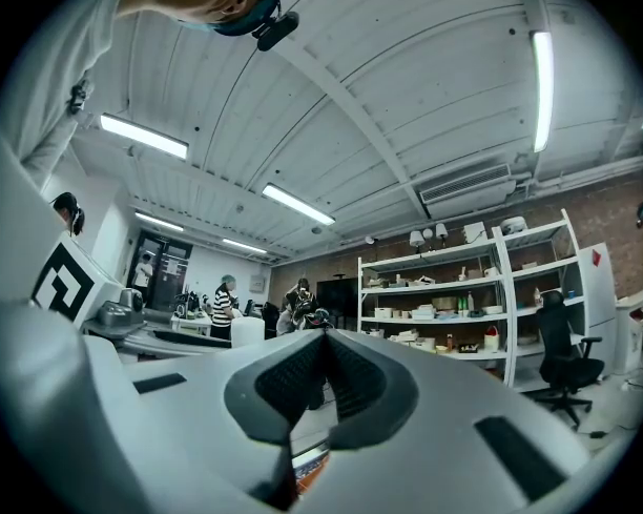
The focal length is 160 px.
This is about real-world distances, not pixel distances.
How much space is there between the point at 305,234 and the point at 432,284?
10.102ft

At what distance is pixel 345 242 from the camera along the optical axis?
3780mm

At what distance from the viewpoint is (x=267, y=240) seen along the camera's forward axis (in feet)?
15.300

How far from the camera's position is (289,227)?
374.9 cm

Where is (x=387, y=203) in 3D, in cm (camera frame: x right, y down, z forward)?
(115.5, -94.4, 257.7)

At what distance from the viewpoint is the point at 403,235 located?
2.811 metres

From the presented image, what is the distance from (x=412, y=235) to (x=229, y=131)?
2.768 metres

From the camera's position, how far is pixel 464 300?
1.543 metres

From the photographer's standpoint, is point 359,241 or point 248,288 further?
point 248,288

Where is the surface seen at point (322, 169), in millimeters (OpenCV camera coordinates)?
(3, -1201, 2009)

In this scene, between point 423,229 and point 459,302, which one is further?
point 423,229

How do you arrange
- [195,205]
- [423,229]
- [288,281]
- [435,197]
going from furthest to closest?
[288,281], [195,205], [423,229], [435,197]

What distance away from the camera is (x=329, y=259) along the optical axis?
13.627 feet

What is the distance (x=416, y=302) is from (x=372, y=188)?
1.969 m

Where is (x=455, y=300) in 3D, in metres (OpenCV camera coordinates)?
(1.731, 0.571, 1.646)

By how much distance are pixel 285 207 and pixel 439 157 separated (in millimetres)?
2631

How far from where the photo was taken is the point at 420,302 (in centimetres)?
226.2

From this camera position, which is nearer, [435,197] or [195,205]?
[435,197]

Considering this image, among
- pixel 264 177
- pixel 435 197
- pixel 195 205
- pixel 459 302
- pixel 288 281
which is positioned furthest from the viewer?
pixel 288 281

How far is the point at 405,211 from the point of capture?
8.956 feet

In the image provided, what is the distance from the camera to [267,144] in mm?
1641

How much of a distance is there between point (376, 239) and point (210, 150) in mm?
2865

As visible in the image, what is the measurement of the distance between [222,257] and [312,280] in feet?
11.394
